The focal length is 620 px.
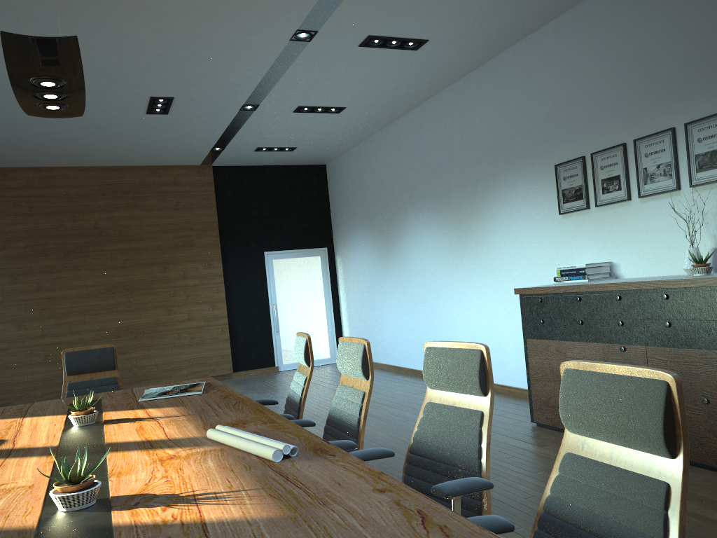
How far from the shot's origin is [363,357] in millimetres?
3084

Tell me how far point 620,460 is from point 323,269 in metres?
10.1

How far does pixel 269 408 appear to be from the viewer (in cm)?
765

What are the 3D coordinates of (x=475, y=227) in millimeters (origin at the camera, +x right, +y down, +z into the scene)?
(1389, -833, 7347)

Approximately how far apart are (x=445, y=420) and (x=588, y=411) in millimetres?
947

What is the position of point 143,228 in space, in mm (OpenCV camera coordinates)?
(-3536, -1147, 10220)

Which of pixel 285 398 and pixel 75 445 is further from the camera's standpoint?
pixel 285 398

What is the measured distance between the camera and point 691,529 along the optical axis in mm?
3133

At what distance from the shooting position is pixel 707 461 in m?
3.96

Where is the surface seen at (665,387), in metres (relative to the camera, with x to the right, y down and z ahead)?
(0.71, 0.21, 1.44)

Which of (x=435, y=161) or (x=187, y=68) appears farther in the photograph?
(x=435, y=161)

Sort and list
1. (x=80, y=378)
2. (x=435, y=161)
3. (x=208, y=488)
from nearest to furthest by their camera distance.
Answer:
(x=208, y=488), (x=80, y=378), (x=435, y=161)

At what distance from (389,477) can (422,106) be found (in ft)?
23.2

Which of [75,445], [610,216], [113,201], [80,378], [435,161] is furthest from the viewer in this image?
[113,201]

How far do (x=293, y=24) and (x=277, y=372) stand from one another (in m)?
6.85

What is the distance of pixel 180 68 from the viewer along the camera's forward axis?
20.2 feet

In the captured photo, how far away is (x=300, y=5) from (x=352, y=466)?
4248 millimetres

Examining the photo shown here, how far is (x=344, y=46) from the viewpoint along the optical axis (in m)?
6.02

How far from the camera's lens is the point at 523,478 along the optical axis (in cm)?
415

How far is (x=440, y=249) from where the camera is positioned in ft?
26.7

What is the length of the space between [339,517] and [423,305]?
7.16m

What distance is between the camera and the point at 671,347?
413 cm
